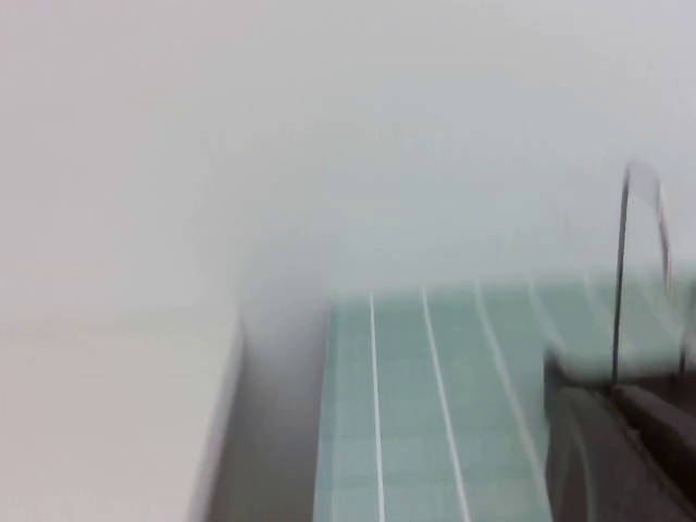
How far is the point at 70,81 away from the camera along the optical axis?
560mm

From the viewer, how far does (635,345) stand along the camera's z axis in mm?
540

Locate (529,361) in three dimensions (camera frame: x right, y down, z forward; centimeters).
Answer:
(15.0, 7.4, 53.3)

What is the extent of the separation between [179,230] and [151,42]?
0.166 m

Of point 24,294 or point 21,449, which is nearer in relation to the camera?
point 21,449

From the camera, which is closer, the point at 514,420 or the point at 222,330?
the point at 514,420

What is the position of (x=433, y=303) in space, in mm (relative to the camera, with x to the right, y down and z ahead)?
(86, 33, 632)

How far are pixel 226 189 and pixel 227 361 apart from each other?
0.512 feet

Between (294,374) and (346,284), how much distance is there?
11.8cm

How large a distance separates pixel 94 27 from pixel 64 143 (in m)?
0.104

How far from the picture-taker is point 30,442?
498 millimetres

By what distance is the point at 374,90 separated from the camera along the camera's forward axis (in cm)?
56.3

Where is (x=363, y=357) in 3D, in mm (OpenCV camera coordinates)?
(17, 75, 558)

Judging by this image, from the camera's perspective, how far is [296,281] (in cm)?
64.3

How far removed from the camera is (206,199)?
0.604 m

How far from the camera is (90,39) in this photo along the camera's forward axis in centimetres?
54.6

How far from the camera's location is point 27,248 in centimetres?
62.4

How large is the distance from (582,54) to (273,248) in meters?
0.318

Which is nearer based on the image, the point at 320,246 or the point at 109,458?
the point at 109,458

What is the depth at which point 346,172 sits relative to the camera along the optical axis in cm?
59.4

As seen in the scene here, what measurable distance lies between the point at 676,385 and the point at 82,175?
519 millimetres
